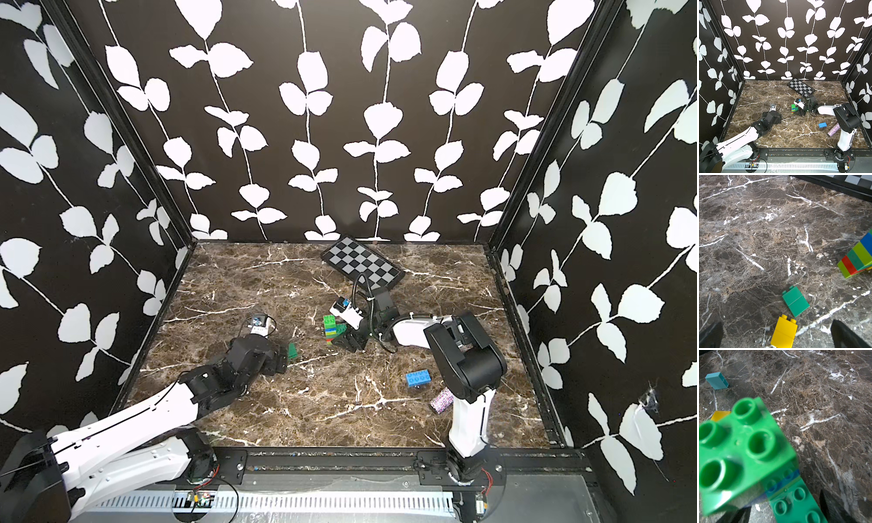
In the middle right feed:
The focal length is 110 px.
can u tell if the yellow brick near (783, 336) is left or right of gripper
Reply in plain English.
That's right.
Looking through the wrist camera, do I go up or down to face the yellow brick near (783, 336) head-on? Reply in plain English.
I'd say down.
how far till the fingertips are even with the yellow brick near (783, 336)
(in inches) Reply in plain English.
Close to 1.7 inches.
